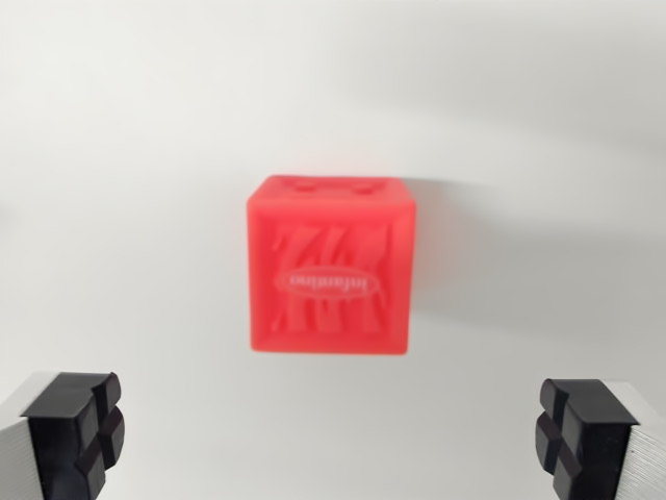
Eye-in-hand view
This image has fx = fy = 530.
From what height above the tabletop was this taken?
Around 8.5 in
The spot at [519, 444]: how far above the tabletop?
Around 0.0 in
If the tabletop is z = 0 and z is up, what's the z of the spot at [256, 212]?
Around 2.1 in
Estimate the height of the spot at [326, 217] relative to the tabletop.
Around 2.0 in
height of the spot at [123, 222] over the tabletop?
Around 0.0 in
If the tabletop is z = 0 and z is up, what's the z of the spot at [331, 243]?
Around 2.0 in
